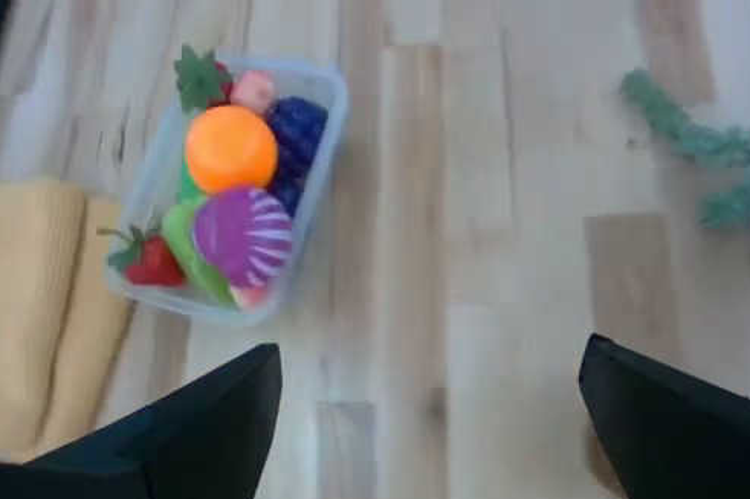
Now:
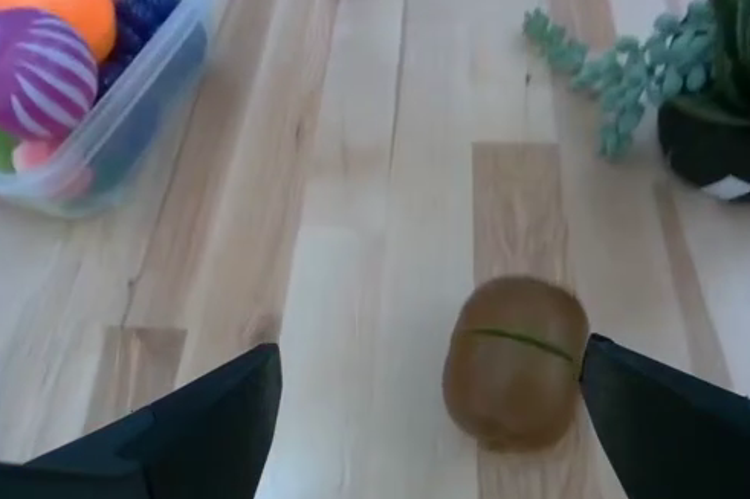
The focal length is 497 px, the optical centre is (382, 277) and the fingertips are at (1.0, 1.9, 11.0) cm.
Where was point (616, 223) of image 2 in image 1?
[716, 291]
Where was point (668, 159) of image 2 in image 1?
out of view
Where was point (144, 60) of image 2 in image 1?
[312, 191]
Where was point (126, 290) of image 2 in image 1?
[321, 371]
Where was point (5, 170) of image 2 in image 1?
[228, 304]
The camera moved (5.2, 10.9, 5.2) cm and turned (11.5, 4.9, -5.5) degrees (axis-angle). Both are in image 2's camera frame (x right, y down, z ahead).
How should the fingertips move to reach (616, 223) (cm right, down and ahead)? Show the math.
In image 1: (716, 291)
Lens distortion: small
Corrected for the turn = (716, 291) rotated by (-11.5, -4.9, 5.5) degrees = (659, 419)
Shift in y = 419 − 223 = 196 px
Pixels from centre = 419 − 277 = 142 px
Depth = (focal length × move down − pixels from centre × move ahead) / shift = (497 × 10.9 − 142 × 5.2) / 196 = (5417.3 − 738.4) / 196 = 4678.9 / 196 = 23.9 cm
Right of the camera = (x − centre x) × depth / focal length = (616 − 382) × 23.9 / 497 = 11.3 cm
Down from the camera = (y − centre y) × depth / focal length = (223 − 277) × 23.9 / 497 = -2.6 cm
From the fingertips = (right, down, depth) − fingertips = (11.3, -2.6, 23.9) − (1.0, 1.9, 11.0) = (10.3, -4.5, 12.9) cm
Between the fingers? no
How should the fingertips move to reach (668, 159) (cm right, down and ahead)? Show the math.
In image 1: out of view, so can't triangulate
Estimated depth ≈ 24.5 cm
Right of the camera ≈ 14.3 cm
Down from the camera ≈ -5.9 cm
From the fingertips = (right, down, depth) − fingertips = (14.3, -5.9, 24.5) − (1.0, 1.9, 11.0) = (13.3, -7.8, 13.5) cm
Between the fingers? no
